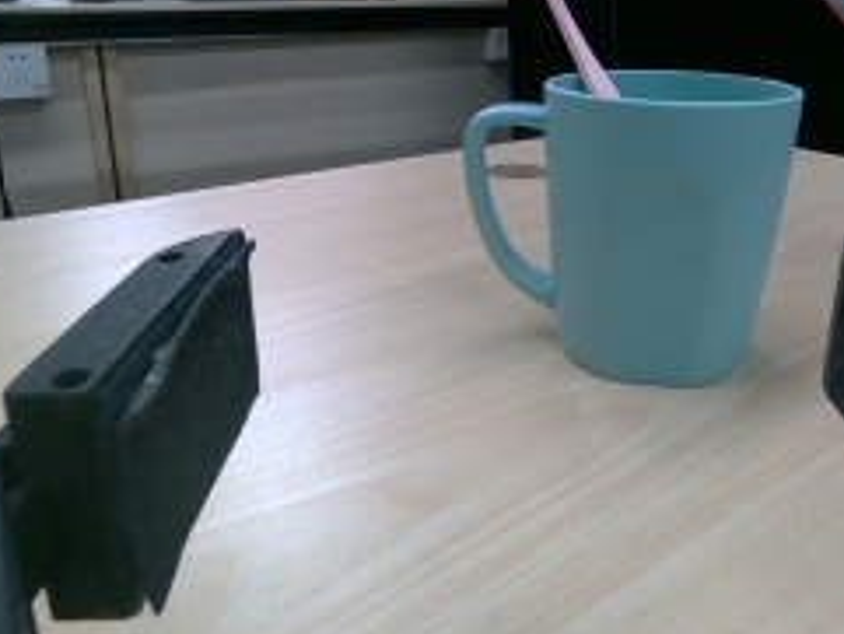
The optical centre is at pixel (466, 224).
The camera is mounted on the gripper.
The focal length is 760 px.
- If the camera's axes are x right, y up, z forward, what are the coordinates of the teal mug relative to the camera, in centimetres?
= (6.2, 2.1, 23.2)
